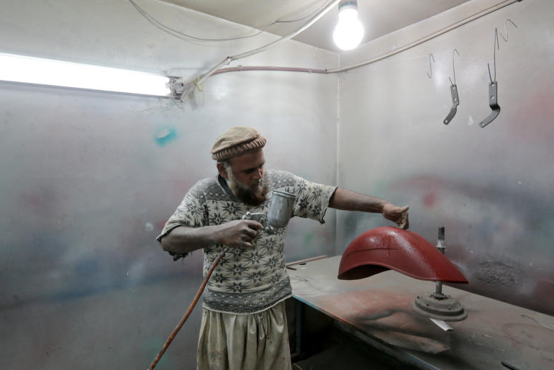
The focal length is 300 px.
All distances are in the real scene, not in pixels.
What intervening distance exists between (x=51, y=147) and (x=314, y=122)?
1.98 meters

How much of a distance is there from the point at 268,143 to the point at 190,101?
0.70m

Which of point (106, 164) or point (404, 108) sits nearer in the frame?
point (106, 164)

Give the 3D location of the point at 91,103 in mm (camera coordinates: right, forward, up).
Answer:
(-1094, 1730, 476)

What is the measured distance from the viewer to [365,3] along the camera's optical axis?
80.9 inches

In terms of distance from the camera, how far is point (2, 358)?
148cm

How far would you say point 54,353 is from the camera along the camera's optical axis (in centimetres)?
161

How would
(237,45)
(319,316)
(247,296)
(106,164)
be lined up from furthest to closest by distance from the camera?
(319,316) > (237,45) > (106,164) > (247,296)

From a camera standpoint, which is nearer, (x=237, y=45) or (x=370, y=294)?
(x=370, y=294)

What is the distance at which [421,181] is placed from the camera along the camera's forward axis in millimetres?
2333

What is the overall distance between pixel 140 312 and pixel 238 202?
1.12 m

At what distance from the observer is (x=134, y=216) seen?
187cm

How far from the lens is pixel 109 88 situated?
173 centimetres

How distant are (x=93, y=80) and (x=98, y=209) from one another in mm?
738

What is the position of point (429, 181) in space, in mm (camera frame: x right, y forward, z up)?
(1099, 2295, 22)

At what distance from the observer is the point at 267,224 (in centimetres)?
128

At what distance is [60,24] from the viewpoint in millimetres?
1623

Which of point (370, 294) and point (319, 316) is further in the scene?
point (319, 316)

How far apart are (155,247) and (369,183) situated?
5.93ft

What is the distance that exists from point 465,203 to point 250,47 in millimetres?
1878

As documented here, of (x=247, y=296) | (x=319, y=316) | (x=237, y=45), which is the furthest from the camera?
(x=319, y=316)

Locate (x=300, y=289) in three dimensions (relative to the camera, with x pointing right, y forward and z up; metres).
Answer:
(0.15, 2.02, -0.71)

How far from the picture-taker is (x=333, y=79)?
288 centimetres
